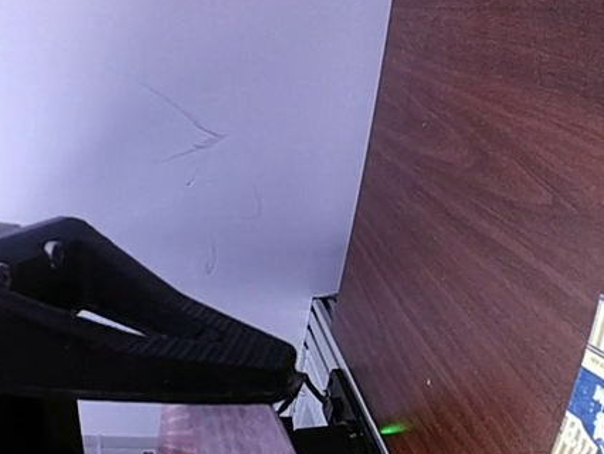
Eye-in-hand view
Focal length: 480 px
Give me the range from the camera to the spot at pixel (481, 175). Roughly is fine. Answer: 12 in
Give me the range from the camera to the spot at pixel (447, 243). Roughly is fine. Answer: 13 in
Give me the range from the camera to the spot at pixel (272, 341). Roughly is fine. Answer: 4 in
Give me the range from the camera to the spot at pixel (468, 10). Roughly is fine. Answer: 12 in
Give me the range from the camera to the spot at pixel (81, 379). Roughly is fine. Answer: 3 in
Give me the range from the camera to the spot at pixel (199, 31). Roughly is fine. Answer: 18 in
